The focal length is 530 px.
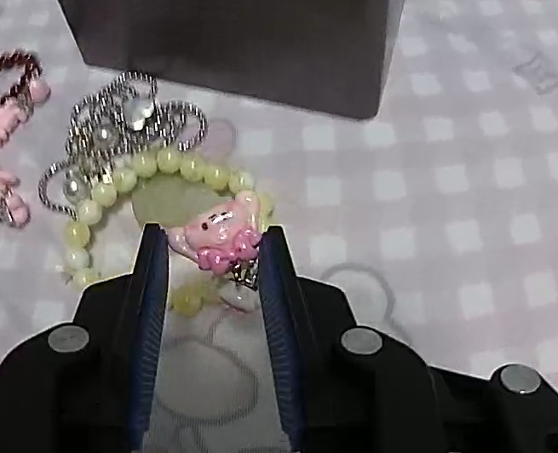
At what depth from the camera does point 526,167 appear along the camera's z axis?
18.9 centimetres

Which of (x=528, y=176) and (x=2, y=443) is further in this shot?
(x=528, y=176)

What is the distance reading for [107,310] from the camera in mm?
92

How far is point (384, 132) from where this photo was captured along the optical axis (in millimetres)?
202

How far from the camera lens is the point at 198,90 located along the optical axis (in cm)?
21.9

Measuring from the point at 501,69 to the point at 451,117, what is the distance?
40 millimetres

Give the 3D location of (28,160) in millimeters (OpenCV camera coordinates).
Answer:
(-107, -25, 206)

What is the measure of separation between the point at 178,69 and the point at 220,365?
0.123 m

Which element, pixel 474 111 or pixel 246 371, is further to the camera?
pixel 474 111

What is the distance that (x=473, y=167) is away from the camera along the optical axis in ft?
0.627

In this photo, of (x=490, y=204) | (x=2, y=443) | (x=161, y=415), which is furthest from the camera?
(x=490, y=204)

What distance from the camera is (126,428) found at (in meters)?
0.072

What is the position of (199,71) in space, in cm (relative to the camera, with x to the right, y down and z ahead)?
(-3.2, -6.4, 20.8)

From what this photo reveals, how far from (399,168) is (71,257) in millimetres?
123

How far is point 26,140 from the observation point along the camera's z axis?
0.694ft

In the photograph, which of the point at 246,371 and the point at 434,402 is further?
the point at 246,371

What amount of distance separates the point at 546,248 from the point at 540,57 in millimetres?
98

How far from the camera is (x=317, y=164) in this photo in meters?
0.197

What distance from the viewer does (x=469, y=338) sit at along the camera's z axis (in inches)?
6.33

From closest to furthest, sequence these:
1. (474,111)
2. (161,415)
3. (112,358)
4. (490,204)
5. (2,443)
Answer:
(2,443)
(112,358)
(161,415)
(490,204)
(474,111)

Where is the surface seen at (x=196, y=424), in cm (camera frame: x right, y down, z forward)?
(-2.3, 6.2, 15.4)

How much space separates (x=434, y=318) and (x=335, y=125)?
8.6 centimetres

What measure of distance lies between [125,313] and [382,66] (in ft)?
0.446
